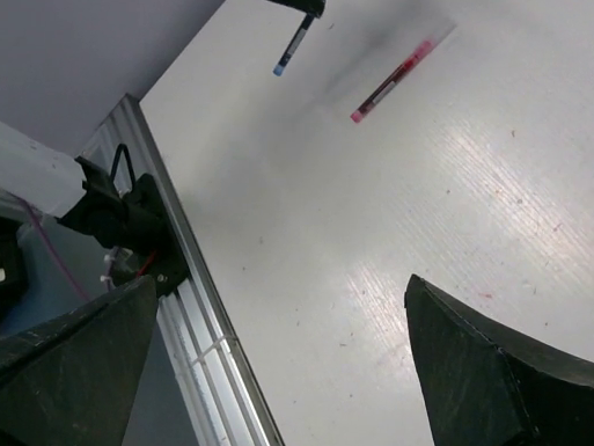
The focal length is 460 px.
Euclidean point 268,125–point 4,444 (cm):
54.4
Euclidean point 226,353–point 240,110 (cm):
32.3
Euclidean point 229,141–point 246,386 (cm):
31.9
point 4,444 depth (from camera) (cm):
7.2
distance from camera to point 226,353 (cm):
52.6
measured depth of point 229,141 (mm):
625
